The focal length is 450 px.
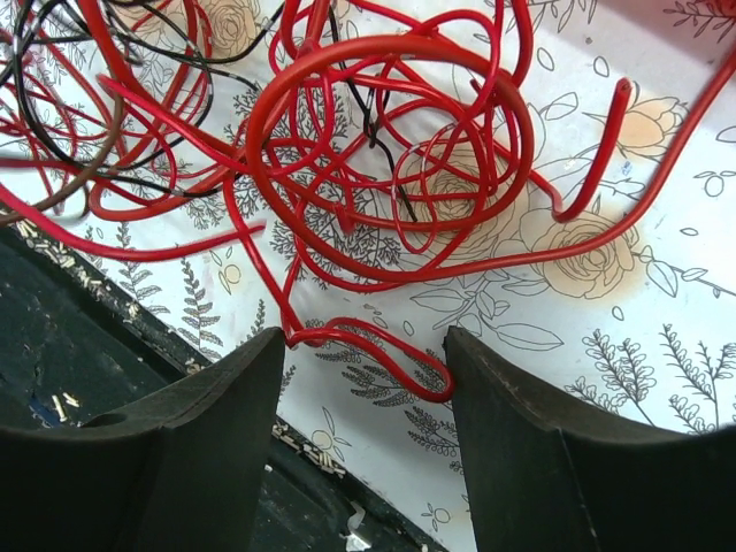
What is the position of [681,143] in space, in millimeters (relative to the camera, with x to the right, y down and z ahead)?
(87, -38, 124)

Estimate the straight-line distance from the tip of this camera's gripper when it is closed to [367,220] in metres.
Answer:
0.040

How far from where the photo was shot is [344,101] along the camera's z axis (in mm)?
151

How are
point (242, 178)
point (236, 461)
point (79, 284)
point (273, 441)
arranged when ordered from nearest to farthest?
point (236, 461)
point (242, 178)
point (273, 441)
point (79, 284)

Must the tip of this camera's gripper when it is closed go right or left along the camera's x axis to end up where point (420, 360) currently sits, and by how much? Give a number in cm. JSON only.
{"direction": "right", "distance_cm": 1.9}

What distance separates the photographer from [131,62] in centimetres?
17.5

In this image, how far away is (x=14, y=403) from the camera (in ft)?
0.748

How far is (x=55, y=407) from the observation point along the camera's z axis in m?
0.224

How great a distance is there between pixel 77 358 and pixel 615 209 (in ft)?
0.775

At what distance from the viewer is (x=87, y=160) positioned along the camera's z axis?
18.9 cm

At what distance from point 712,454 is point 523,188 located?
11.0cm

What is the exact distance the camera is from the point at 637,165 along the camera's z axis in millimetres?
128

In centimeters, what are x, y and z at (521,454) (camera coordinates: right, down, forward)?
(2.6, 3.0, 7.7)

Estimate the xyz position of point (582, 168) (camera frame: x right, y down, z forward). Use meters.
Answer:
(0.063, -0.033, 0.133)

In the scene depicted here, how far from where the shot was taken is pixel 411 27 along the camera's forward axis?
141 millimetres

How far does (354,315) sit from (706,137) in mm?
118

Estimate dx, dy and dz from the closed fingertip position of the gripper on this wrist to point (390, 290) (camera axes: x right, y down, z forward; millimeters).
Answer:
(9, -16, 8)

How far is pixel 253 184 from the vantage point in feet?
0.548

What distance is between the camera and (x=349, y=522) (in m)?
0.181

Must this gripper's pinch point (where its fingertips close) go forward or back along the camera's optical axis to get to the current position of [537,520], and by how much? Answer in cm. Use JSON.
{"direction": "back", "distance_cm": 7.9}

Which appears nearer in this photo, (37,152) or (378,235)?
(378,235)

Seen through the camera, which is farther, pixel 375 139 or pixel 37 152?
pixel 37 152

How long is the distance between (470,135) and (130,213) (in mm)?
138

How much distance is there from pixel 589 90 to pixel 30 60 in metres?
0.220

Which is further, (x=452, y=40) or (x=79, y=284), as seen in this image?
(x=79, y=284)

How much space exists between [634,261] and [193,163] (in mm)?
157

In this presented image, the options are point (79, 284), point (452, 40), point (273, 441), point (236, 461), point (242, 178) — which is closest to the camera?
point (236, 461)
